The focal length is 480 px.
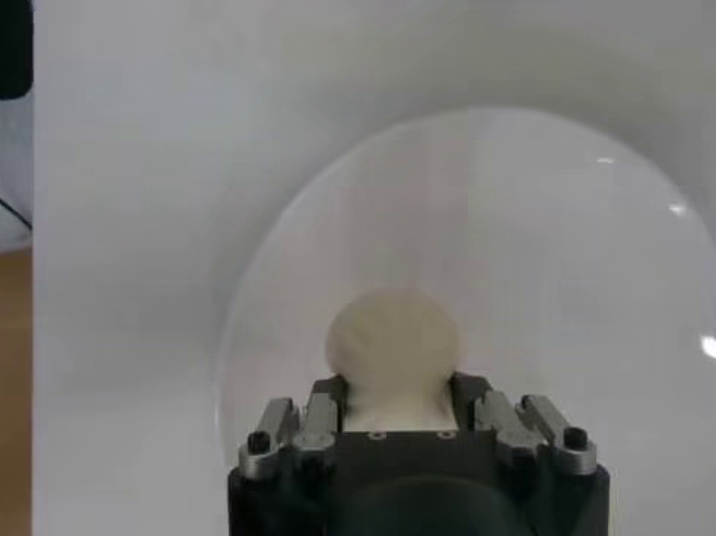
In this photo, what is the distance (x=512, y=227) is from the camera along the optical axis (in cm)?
27.7

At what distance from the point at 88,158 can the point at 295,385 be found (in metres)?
0.16

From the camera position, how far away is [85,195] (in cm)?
26.2

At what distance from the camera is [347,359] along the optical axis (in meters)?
0.23

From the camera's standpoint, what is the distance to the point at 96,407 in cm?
26.1

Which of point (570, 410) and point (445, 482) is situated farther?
point (570, 410)

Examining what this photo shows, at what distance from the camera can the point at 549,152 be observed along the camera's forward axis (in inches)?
10.57

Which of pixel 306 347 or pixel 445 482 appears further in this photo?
pixel 306 347

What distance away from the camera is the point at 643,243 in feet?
0.92

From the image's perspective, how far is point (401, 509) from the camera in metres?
0.12

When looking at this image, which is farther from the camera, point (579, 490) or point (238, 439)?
point (238, 439)

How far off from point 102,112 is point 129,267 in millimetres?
84

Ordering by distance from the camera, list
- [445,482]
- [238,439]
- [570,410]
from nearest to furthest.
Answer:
[445,482], [238,439], [570,410]

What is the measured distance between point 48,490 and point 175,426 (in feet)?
0.24

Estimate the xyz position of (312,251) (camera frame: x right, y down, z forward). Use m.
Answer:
(-0.024, -0.009, 0.255)

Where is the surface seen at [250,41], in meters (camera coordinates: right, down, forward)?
(-0.060, -0.126, 0.272)

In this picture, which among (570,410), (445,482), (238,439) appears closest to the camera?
(445,482)

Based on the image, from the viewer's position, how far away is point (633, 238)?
28.0 cm

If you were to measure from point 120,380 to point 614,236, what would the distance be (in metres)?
0.29

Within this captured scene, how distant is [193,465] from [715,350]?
31.5 cm

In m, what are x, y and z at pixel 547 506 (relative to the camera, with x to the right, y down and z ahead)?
(0.054, 0.068, 0.132)

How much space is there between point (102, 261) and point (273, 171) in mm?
103

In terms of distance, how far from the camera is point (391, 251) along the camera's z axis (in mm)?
268
